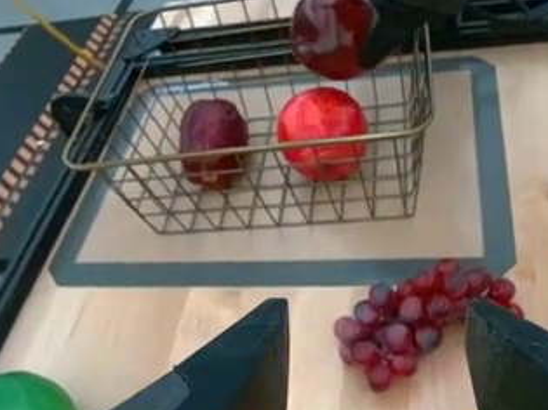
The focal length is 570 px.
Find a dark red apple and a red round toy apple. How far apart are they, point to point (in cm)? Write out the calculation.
Dark red apple: pixel (213, 124), depth ≈ 51.8 cm
Red round toy apple: pixel (333, 13), depth ≈ 43.3 cm
Gap in the image plane ≈ 12.9 cm
Depth gap = 51.8 - 43.3 = 8.5 cm
Straight-line distance = √(gap in the image plane² + depth gap²) = √(12.9² + 8.5²) = 15.4 cm
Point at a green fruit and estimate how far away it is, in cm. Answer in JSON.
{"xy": [16, 405], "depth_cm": 37.0}
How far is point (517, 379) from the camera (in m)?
0.084
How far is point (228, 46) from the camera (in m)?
0.684
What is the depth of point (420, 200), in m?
0.493
